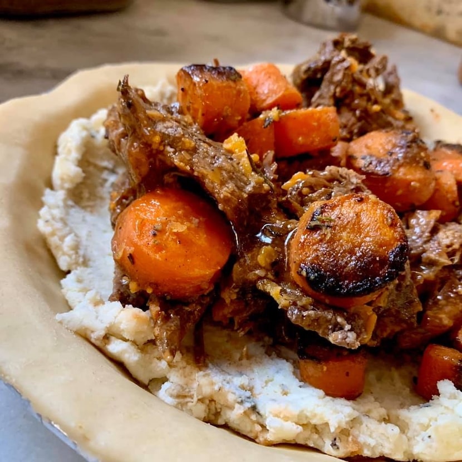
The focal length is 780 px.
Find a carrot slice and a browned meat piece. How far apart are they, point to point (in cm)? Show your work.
Carrot slice: at (172, 244), depth ≈ 20.1 cm
Browned meat piece: at (182, 154), depth ≈ 20.4 cm
Offset across the image ≈ 2.3 cm
Depth offset = 20.4 - 20.1 = 0.3 cm
Straight-line distance = sqrt(offset across the image^2 + depth offset^2) = sqrt(2.3^2 + 0.3^2) = 2.3 cm
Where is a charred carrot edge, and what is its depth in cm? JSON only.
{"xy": [335, 373], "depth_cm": 20.2}
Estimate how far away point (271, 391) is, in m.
0.202
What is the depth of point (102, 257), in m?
0.233
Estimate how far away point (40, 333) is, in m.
0.192
